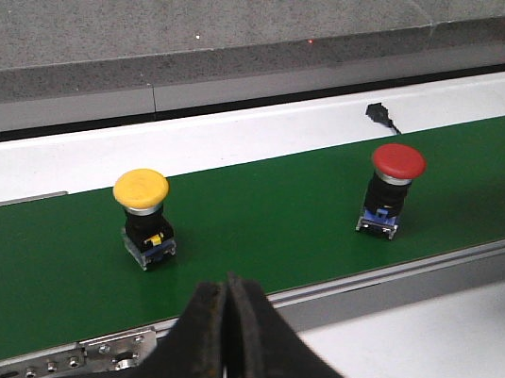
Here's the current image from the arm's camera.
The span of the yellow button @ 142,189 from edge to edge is 4 cm.
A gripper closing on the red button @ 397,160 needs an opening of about 4 cm.
